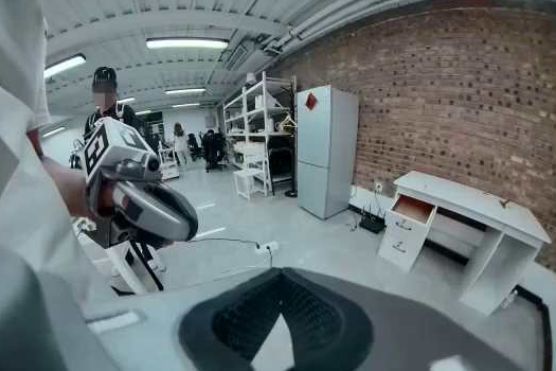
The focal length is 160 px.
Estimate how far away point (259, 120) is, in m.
3.59
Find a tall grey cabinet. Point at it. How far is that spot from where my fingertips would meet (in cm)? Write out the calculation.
Where the fingertips would meet: at (271, 264), depth ≈ 10.7 cm
Tall grey cabinet: at (324, 152), depth ≈ 168.6 cm
Ahead = object depth − fingertip depth = 168.6 − 10.7 = 157.9 cm
Right of the fingertips ≈ 48.4 cm
Down from the fingertips ≈ -45.9 cm
Total distance = √(ahead² + right² + down²) = √(157.9² + 48.4² + (-45.9)²) = 171.4 cm
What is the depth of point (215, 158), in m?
4.58
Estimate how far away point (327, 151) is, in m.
1.65
